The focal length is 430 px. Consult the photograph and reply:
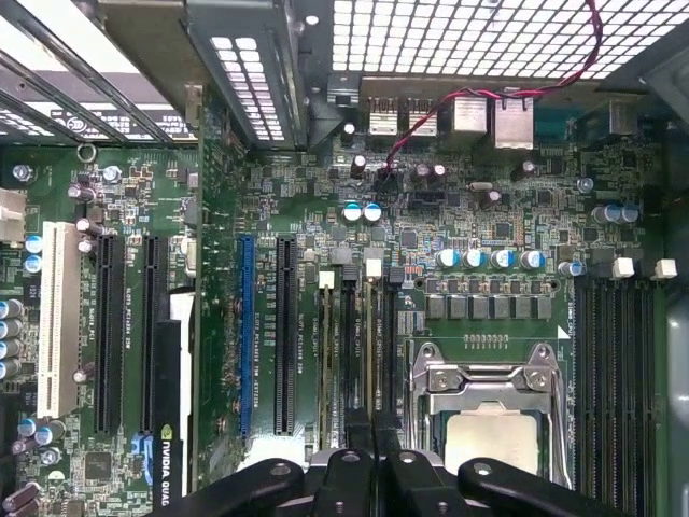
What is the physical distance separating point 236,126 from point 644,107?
0.185 metres

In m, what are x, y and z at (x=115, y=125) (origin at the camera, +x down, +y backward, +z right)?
(-0.059, -0.179, -0.096)

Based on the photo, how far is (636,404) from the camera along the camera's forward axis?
20.6 cm

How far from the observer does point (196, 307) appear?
131 millimetres

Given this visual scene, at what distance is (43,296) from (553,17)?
22.2 centimetres

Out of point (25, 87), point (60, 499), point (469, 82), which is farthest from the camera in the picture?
point (60, 499)

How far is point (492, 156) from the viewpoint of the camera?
0.193 meters

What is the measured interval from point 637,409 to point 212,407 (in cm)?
19.9

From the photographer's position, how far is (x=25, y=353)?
196 millimetres

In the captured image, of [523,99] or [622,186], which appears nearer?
[523,99]

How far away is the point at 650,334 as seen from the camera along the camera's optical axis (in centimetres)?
20.4

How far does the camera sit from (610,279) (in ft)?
0.648

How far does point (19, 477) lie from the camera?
0.641ft

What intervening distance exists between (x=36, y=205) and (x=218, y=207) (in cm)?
11.5

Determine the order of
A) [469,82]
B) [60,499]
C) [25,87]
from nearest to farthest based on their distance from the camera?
[25,87], [469,82], [60,499]

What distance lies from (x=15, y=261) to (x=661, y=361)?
12.36 inches

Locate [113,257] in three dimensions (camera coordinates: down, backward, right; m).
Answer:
(-0.003, -0.192, -0.104)

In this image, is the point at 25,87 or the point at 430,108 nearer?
the point at 25,87

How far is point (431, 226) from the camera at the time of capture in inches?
8.12

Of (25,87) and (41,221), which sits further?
(41,221)

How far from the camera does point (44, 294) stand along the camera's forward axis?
18.4 centimetres

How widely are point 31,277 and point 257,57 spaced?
0.515 feet

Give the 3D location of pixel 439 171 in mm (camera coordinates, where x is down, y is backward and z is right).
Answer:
(-43, -196, 45)
